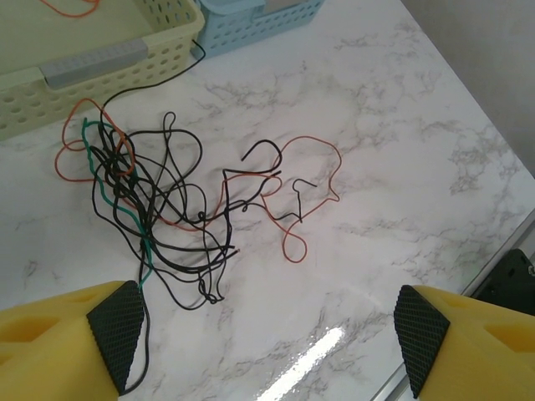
> does the gripper need to shift left to line up with the pale green basket at column 38, row 37
Yes.
> the blue basket at column 236, row 24 less than 6 inches from the end effector fingertips
No.
> Find the depth of the pale green basket at column 38, row 37. In inches, please.
12.5 inches.
